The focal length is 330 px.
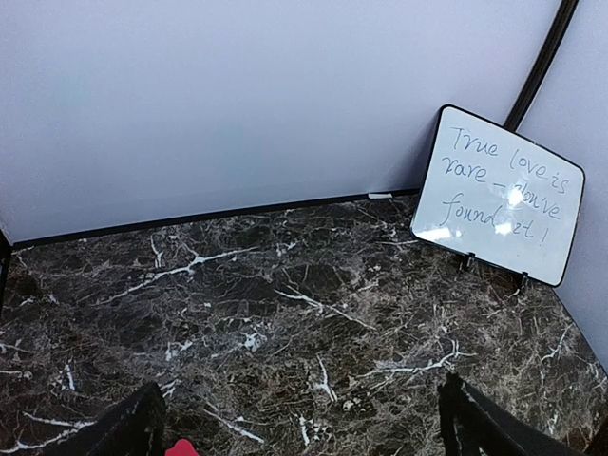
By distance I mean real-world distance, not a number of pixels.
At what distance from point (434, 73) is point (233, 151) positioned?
1.351 feet

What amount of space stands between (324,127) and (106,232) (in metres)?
0.429

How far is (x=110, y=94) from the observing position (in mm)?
377

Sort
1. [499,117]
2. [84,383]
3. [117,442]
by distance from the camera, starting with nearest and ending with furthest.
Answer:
[117,442], [84,383], [499,117]

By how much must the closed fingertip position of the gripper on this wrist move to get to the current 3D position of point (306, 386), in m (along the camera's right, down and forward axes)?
(0.012, 0.157, 0.311)

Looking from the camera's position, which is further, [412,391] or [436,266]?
[436,266]

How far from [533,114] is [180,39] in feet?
2.765

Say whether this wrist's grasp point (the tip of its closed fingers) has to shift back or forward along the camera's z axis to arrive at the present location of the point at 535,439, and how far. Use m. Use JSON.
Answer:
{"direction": "back", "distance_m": 0.044}

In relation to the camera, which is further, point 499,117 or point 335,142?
point 499,117

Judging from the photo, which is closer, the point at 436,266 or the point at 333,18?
the point at 333,18

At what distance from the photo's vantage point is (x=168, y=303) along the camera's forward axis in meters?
0.449

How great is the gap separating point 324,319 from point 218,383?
0.183 meters

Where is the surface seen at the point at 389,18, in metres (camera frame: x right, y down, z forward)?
(0.151, -0.338, 0.434)

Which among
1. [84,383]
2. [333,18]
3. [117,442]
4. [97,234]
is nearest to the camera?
[117,442]

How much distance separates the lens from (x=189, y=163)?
1.684ft

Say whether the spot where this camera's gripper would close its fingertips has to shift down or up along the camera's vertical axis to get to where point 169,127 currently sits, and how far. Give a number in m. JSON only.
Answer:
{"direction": "up", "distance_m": 0.207}

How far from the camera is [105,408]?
0.323 meters

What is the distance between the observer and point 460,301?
54.8 centimetres

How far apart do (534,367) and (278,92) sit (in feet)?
2.208

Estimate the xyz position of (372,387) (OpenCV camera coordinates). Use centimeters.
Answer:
(10.9, 22.3, 41.5)

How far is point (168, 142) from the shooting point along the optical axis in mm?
469

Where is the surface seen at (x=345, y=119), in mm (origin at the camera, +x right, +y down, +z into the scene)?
(89, -198, 561)

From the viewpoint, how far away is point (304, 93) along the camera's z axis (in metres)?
0.494

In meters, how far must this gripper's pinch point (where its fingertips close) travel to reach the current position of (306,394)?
0.345

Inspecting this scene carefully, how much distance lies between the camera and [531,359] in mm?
475

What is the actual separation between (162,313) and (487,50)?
2.573 feet

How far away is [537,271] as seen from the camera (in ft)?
1.923
